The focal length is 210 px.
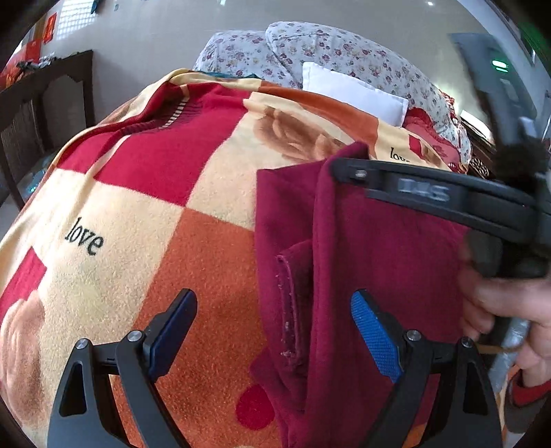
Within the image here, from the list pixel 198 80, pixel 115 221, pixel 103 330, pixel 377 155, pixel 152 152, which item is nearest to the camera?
pixel 103 330

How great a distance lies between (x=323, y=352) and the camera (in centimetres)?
9.7

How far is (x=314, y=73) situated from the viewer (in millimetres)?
556

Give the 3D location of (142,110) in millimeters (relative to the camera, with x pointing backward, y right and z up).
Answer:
(-246, -210, 192)

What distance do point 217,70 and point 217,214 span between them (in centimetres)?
71.2

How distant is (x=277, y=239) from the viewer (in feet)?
0.435

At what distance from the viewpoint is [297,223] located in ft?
0.450

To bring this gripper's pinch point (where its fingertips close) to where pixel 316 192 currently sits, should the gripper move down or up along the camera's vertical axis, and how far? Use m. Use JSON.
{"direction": "up", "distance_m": 0.063}

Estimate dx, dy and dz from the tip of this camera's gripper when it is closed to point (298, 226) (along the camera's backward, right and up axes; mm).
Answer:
(-6, 15, 39)

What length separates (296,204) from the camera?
14.0cm

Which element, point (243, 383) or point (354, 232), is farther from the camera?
point (354, 232)

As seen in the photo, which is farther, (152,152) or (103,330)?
(152,152)

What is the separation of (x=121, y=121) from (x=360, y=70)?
779 mm

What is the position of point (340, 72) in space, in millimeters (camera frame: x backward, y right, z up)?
(-580, 237, 575)

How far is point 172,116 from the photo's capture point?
27.5 cm

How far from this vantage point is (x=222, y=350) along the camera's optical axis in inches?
4.47

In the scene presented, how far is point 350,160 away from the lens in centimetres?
13.2

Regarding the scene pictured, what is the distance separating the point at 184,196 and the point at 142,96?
0.269 metres

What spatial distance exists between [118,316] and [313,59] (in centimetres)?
84.5

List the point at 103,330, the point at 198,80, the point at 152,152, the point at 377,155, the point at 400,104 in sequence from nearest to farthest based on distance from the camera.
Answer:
the point at 103,330
the point at 152,152
the point at 198,80
the point at 377,155
the point at 400,104

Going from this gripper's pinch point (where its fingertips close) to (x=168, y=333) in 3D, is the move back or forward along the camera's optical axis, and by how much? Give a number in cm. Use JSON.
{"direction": "back", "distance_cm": 5.8}

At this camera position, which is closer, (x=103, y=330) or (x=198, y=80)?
(x=103, y=330)

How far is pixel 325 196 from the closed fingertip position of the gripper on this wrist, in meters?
0.069

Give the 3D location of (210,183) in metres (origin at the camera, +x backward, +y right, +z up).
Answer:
(-0.163, -0.052, 0.039)

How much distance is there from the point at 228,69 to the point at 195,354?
801mm

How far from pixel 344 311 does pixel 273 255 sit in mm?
54

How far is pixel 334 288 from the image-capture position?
0.115m
